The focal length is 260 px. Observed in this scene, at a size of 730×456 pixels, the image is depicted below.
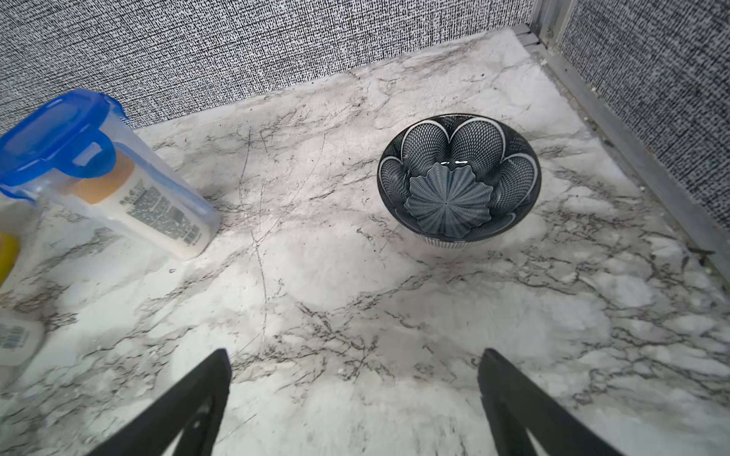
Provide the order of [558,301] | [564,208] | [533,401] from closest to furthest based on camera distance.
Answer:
[533,401] < [558,301] < [564,208]

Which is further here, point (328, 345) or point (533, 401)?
point (328, 345)

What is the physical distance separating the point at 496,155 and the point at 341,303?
17.2 cm

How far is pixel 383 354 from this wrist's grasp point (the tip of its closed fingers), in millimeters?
111

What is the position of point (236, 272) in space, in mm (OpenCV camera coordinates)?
(-123, 49, 262)

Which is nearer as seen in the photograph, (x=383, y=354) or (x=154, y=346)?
(x=383, y=354)

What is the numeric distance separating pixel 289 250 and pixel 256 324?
7.1 centimetres

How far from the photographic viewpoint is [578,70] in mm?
336

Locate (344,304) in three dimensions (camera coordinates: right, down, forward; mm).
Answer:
(-10, 68, 221)

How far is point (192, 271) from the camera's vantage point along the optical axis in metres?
0.275

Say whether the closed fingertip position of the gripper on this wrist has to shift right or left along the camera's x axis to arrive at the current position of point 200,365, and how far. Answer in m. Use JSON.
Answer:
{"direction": "left", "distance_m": 0.051}

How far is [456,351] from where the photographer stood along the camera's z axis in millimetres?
185

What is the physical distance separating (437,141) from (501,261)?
0.107 meters

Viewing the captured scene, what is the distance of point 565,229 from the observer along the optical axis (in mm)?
207

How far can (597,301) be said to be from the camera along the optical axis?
180 mm

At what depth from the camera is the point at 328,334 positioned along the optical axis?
212 millimetres

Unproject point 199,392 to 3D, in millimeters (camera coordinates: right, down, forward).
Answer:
(-48, 49, 78)

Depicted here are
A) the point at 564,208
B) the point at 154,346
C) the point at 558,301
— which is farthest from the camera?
the point at 154,346

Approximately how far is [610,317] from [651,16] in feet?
1.024

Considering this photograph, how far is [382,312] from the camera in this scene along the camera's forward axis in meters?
0.211

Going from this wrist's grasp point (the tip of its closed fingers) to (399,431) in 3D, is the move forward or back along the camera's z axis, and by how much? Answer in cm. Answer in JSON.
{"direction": "forward", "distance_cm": 7.5}

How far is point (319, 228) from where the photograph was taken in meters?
0.267

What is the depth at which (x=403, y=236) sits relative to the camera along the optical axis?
24.1 centimetres

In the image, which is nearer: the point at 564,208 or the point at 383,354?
the point at 383,354

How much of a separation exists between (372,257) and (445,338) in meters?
0.086

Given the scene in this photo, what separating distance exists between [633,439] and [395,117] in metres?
0.318

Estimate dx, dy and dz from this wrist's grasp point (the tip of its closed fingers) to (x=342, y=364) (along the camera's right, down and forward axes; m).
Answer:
(-0.011, 0.053, 0.103)
